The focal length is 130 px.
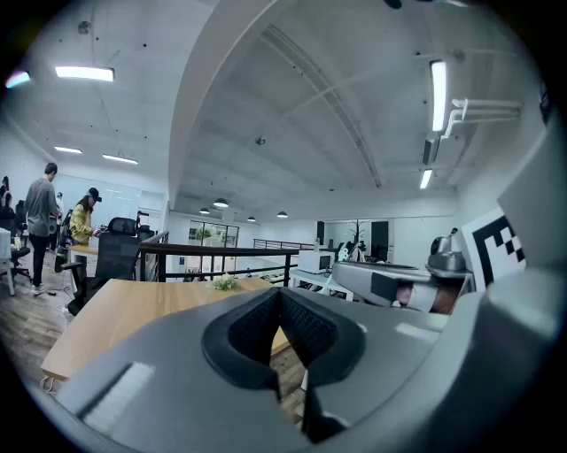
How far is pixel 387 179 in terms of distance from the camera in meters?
4.002

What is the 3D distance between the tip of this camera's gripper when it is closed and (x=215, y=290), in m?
0.924

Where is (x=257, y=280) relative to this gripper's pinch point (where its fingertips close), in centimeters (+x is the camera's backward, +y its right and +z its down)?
(-104.9, -23.7, 45.5)

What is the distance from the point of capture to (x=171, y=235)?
5435mm

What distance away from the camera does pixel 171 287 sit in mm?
681

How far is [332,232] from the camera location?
6.558 m

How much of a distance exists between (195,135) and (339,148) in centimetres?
391.6

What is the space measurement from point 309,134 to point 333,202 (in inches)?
143.67

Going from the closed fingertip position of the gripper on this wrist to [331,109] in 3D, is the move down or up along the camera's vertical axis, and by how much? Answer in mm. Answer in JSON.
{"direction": "up", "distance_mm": 2064}

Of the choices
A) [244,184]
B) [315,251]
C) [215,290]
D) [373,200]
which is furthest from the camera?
[244,184]

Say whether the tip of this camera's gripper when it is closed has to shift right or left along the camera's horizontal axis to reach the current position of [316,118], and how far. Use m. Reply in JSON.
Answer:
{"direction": "right", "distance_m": 0.710}

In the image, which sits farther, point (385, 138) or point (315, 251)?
point (385, 138)

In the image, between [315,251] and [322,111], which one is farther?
[322,111]

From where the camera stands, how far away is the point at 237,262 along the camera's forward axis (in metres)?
9.204

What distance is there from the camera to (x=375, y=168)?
342.8 cm

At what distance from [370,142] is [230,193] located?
6.357m

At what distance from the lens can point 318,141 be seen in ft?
9.848

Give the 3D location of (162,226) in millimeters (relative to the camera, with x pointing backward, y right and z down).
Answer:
(-3742, -4173, 21)

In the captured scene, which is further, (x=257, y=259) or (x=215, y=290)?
(x=257, y=259)

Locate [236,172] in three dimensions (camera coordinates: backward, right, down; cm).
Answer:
(-471.7, -175.2, -202.9)

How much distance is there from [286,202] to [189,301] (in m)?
6.910

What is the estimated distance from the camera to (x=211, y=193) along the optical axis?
6592 millimetres

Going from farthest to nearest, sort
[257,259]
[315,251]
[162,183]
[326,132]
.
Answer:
[257,259], [162,183], [326,132], [315,251]

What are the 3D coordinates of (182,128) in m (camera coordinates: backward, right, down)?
(-1.042, -1.062, -1.038)

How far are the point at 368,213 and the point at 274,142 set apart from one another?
14.757 ft

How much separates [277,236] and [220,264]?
492.0cm

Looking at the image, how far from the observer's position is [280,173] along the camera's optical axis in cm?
481.0
